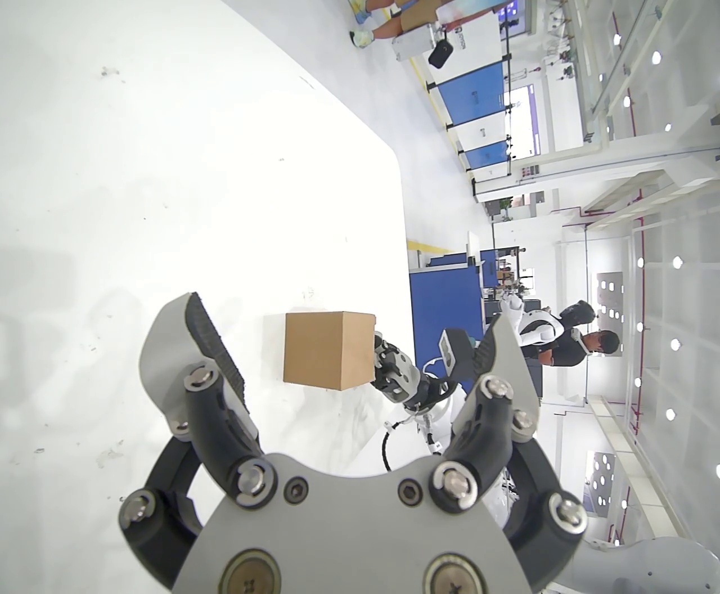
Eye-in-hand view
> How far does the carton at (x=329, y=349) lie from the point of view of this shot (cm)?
Around 28.4 centimeters.
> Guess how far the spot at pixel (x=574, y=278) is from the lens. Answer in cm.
Around 540.3 centimeters.
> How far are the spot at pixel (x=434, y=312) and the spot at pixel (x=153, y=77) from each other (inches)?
Around 46.6 inches.
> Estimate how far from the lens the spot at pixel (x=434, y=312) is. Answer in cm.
Around 122.8 centimeters.
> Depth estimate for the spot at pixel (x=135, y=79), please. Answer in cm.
Around 18.5 centimeters.
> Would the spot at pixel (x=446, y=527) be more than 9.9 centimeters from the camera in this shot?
Nope.
